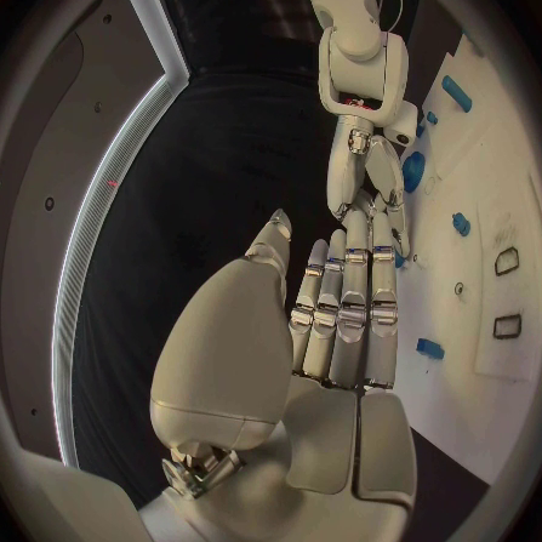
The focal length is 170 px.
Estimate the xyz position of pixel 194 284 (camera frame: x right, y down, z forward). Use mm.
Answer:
(-320, 43, 641)

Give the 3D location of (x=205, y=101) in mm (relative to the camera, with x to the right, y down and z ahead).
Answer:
(-443, -938, 844)

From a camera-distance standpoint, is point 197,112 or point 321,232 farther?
point 197,112

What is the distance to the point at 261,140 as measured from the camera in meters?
0.711

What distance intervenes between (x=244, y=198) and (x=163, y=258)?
1.465 ft

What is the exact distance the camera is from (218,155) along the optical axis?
730 millimetres

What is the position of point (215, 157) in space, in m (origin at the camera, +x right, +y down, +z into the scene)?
(-0.282, -0.467, 0.733)

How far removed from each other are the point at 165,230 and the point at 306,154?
0.728 metres

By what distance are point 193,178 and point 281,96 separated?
635 mm

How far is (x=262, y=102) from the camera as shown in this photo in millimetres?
760

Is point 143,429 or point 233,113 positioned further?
point 233,113

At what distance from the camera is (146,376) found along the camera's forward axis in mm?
595

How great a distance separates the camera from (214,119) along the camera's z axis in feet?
2.589

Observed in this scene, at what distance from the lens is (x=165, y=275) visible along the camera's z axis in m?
0.662

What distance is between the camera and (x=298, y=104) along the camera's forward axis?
726mm

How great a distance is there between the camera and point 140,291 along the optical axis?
66.7 centimetres

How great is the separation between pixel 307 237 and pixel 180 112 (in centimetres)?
117.8

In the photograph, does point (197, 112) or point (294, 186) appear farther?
point (197, 112)

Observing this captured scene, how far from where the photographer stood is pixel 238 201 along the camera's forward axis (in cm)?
67.4

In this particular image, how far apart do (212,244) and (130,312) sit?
557 millimetres

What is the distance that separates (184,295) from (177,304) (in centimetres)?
5.1
